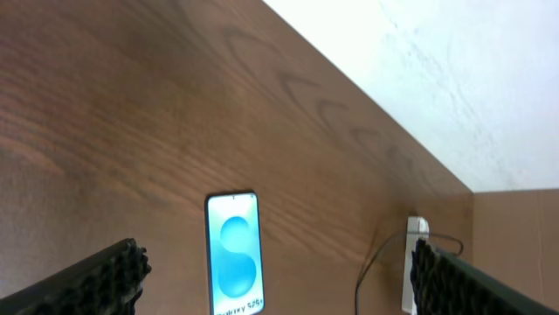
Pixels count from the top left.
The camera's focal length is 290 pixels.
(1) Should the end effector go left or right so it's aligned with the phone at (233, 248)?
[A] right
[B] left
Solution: B
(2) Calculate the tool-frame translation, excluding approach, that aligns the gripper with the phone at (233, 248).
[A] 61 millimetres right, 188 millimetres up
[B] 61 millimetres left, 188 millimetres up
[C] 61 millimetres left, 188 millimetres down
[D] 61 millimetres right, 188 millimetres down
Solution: C
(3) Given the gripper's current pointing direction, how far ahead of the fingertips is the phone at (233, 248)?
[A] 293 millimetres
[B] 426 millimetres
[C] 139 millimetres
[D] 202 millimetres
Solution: D
